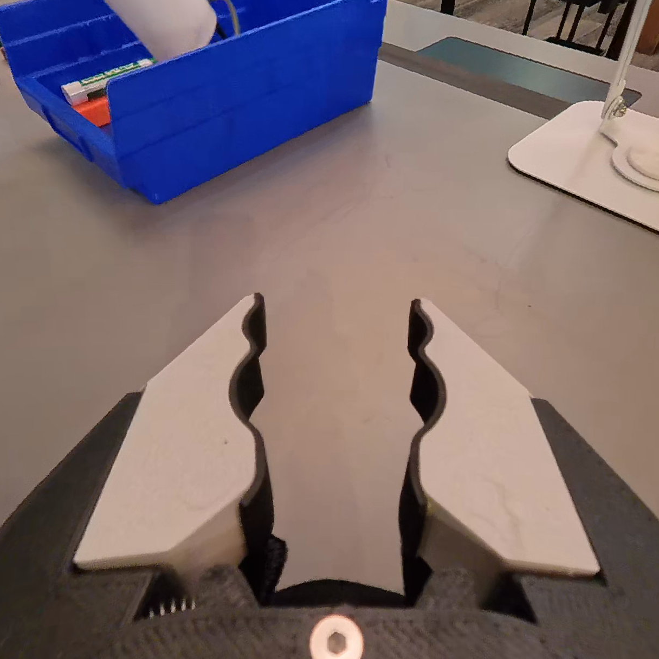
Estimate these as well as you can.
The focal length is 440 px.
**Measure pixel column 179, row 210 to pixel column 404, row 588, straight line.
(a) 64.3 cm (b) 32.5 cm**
b

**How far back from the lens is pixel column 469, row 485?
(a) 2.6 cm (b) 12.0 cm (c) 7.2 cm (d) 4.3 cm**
c

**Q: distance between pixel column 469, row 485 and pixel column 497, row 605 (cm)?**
1.7 cm

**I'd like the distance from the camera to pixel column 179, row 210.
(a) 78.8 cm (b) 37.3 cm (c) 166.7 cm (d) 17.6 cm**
b

